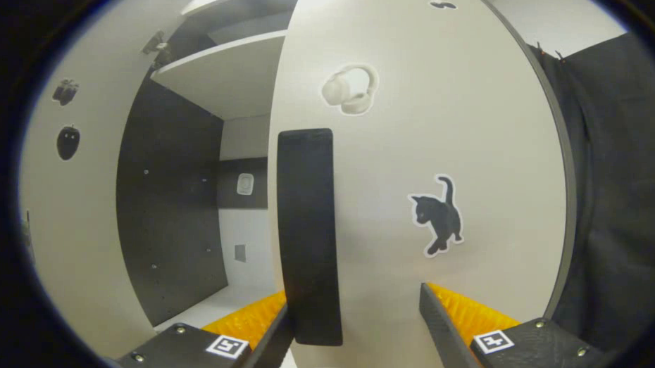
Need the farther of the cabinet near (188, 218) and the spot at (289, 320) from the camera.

cabinet near (188, 218)

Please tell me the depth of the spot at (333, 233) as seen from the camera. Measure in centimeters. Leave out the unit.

11.0

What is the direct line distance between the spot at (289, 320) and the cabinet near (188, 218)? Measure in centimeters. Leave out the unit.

36.6

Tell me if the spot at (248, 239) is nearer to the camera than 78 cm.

Yes.

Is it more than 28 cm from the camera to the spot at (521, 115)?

No.

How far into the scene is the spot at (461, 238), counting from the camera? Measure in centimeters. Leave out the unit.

13.2

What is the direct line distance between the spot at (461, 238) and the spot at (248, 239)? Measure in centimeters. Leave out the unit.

46.3

